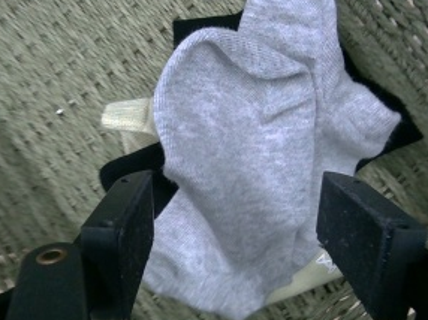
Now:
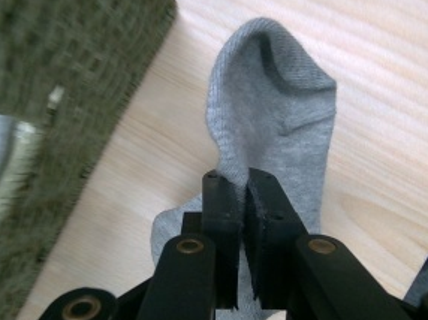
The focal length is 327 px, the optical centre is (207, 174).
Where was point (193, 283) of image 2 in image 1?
on the gripper
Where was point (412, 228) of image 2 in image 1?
out of view
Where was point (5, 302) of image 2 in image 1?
out of view
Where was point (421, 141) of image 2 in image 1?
out of view
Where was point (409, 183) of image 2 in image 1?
out of view
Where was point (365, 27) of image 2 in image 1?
out of view
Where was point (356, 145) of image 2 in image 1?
out of view
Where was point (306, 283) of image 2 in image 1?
on the gripper
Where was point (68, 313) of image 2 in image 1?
on the gripper
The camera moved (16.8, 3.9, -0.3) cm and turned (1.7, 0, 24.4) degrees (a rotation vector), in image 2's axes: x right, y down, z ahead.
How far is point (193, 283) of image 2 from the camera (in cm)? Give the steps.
In image 1: it moves with the camera, so can't triangulate
Depth ~ 6.1 cm
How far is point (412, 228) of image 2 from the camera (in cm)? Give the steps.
In image 1: out of view, so can't triangulate
Depth ~ 17.7 cm
